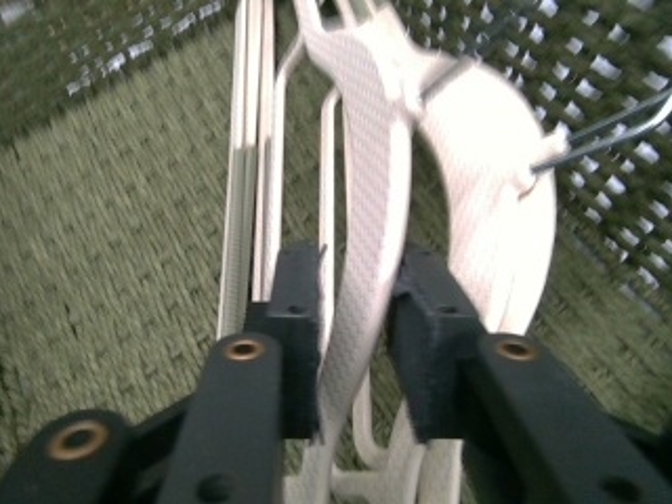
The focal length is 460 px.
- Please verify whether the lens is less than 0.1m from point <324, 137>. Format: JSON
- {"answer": false}
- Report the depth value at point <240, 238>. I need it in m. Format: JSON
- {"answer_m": 0.21}
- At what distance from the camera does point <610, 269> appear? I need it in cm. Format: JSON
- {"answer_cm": 19}
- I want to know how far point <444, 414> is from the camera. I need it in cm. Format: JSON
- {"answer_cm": 8}
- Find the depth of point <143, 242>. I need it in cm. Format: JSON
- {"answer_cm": 23}
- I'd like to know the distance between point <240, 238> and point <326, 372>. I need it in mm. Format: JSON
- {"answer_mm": 131}
